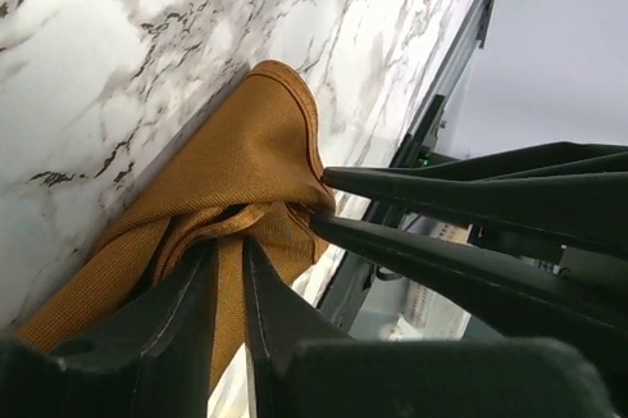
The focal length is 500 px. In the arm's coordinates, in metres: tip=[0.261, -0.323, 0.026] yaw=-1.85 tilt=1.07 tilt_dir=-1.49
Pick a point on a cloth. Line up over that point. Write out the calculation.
Cloth: at (245, 178)
Spot straight below the gripper: (222, 251)
Offset right in the picture ≈ -0.001 m
Offset up in the picture ≈ 0.028 m
Picture right, in the arm's axes = (cos(yaw), sin(yaw)) = (cos(-1.85), sin(-1.85)) = (-0.276, -0.961)
Picture up, in the arm's axes = (-sin(yaw), cos(yaw)) = (0.961, -0.276)
Move = offset right × picture right + offset up × picture up = -0.001 × (-0.276, -0.961) + 0.028 × (0.961, -0.276) = (0.027, -0.007) m
Target = tip + move = (0.261, -0.323) + (0.027, -0.007) = (0.288, -0.330) m
Distance to move = √(0.027² + (-0.007)²) = 0.028 m
Lined up before the move (within 0.02 m)? 0.028 ≥ 0.02, so no
